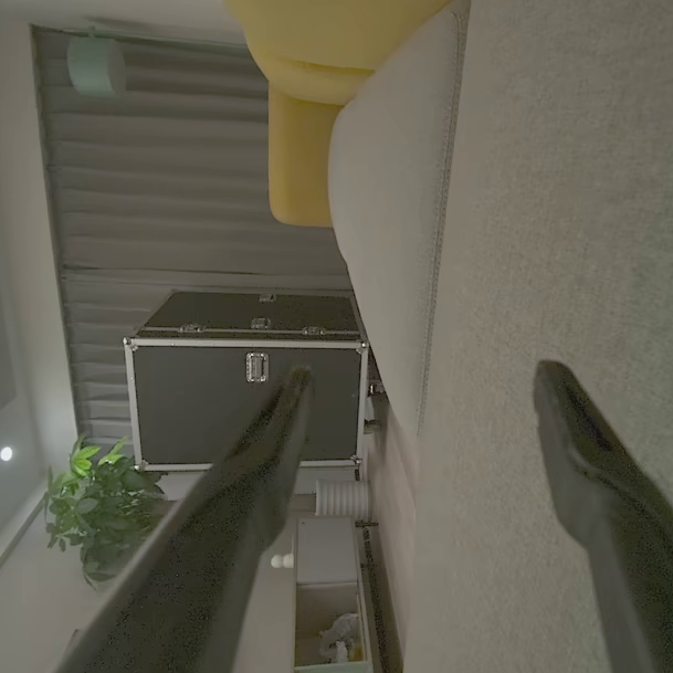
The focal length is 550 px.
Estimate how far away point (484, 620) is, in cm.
26.6
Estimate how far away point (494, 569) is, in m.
0.256
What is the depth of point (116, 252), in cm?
347.9
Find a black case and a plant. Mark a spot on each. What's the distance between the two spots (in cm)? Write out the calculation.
Black case: pixel (217, 347), depth ~ 264.4 cm
Plant: pixel (103, 496), depth ~ 309.8 cm
Difference in the image plane ~ 119.7 cm
Depth difference = 309.8 - 264.4 = 45.4 cm
Distance = sqrt(difference in the image plane**2 + depth difference**2) = sqrt(119.7**2 + 45.4**2) = 128.0 cm
